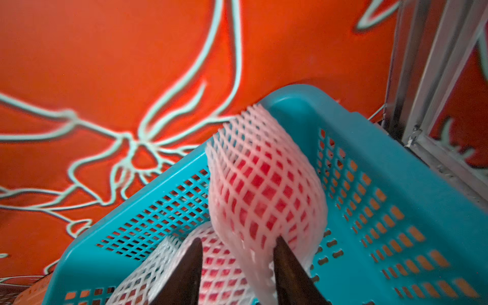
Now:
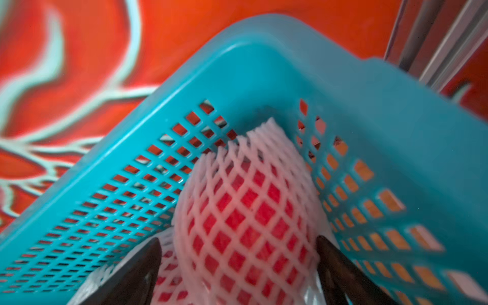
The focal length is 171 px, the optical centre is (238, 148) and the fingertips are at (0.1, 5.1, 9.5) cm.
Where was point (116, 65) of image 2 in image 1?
[219, 105]
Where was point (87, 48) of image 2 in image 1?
[209, 97]
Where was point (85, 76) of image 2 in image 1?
[203, 110]
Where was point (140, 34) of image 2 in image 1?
[236, 90]
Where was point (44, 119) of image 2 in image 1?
[174, 132]
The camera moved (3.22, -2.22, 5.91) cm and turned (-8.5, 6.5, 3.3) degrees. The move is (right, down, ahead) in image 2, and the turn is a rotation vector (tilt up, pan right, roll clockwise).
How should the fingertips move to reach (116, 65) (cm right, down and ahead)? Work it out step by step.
Same point in image 1: (219, 105)
Lens distortion: small
Without the rotation = (219, 105) rotated by (8.5, -6.5, -3.3) degrees = (194, 77)
Disparity in x = 194 - 116 = 78 px
Pixels from centre = 194 - 238 = -44 px
Depth = (focal length · move right - pixels from centre · move ahead) / disparity = (171 · 3.22 - (-44) · 5.91) / 78 = (550.62 - (-260.04)) / 78 = 810.66 / 78 = 10.4 cm
Right of the camera ≈ -7.5 cm
Down from the camera ≈ -4.7 cm
Offset = (right, down, depth) - fingertips = (-7.5, -4.7, 10.4) - (0.1, 5.1, 9.5) = (-7.6, -9.8, 0.9) cm
If I closed now, would that point be between the fingertips? no
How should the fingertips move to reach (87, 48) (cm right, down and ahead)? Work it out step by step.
Same point in image 1: (209, 97)
Lens distortion: small
Without the rotation = (209, 97) rotated by (8.5, -6.5, -3.3) degrees = (182, 68)
Disparity in x = 182 - 87 = 95 px
Pixels from centre = 182 - 238 = -56 px
Depth = (focal length · move right - pixels from centre · move ahead) / disparity = (171 · 3.22 - (-56) · 5.91) / 95 = (550.62 - (-330.96)) / 95 = 881.58 / 95 = 9.3 cm
Right of the camera ≈ -8.2 cm
Down from the camera ≈ -5.1 cm
Offset = (right, down, depth) - fingertips = (-8.2, -5.1, 9.3) - (0.1, 5.1, 9.5) = (-8.3, -10.2, -0.2) cm
If I closed now, would that point be between the fingertips? no
